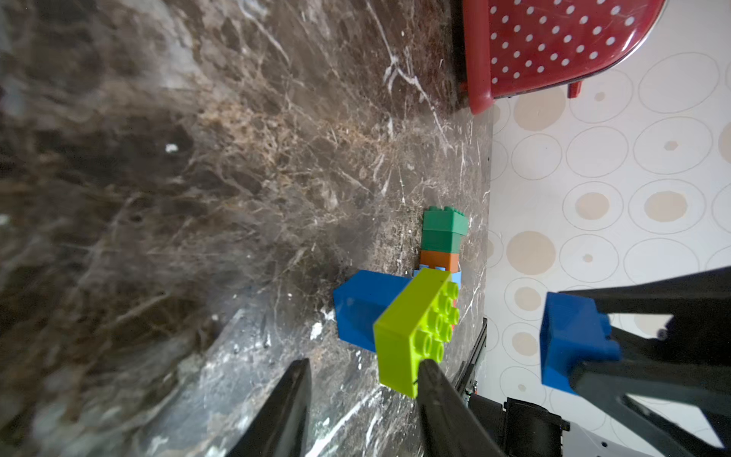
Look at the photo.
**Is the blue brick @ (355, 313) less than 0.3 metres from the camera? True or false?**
True.

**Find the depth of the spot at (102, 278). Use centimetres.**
7.1

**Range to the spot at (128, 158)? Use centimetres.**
7.4

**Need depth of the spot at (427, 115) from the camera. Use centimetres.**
26.7

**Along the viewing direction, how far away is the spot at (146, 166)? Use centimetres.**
7.8

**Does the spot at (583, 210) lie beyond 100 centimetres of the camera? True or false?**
False.

